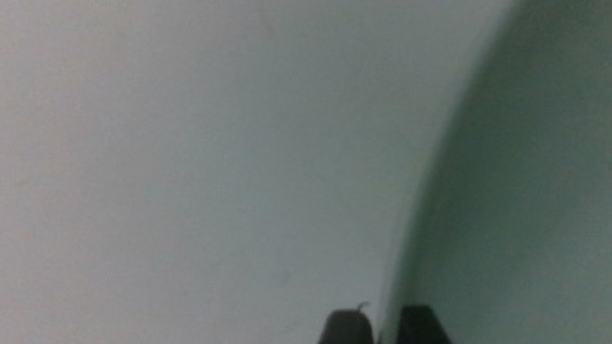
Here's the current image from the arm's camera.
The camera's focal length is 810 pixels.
Q: For my depth test, please say which of the spot at pixel column 52, row 332 and the spot at pixel column 573, row 32 is the farther object.
A: the spot at pixel column 52, row 332
Q: Is the spot at pixel column 125, row 168 less than 100mm from the camera? Yes or no?
A: no
Q: In terms of distance from the camera, does the spot at pixel column 300, row 245 exceed the spot at pixel column 504, row 314? Yes or no?
A: yes
Q: Okay, how far behind the spot at pixel column 545, row 321 does the spot at pixel column 33, row 284 sit?
A: roughly 49mm
Q: Estimate how far the spot at pixel column 545, row 321 lies from the spot at pixel column 573, row 32 in the physical scene.
A: roughly 54mm
